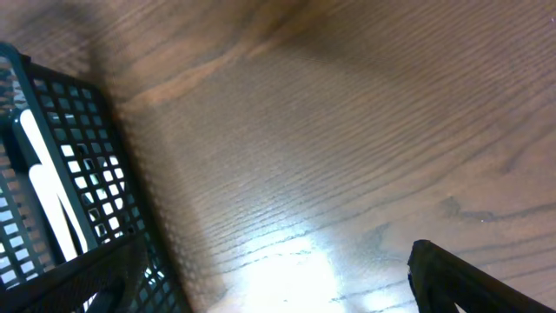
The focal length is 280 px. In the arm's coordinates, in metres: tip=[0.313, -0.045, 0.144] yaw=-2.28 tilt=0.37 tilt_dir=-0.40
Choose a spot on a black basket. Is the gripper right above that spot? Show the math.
Black basket: pixel (64, 101)
Spot straight below the gripper: (296, 181)
Gap right in the picture ~ -0.175 m
Gap up in the picture ~ 0.064 m
Picture right, in the arm's axes = (cos(yaw), sin(yaw)) = (cos(-2.28), sin(-2.28)) = (-0.651, -0.759)
Picture up, in the arm's axes = (-sin(yaw), cos(yaw)) = (0.759, -0.651)
Move = gap right * picture right + gap up * picture up = -0.175 * (-0.651, -0.759) + 0.064 * (0.759, -0.651) = (0.163, 0.091) m
New position = tip + move = (0.313, -0.045) + (0.163, 0.091) = (0.476, 0.046) m
Distance to move = sqrt(0.163**2 + 0.091**2) = 0.187 m
Lined up (within 0.02 m)? 0.187 >= 0.02, so no
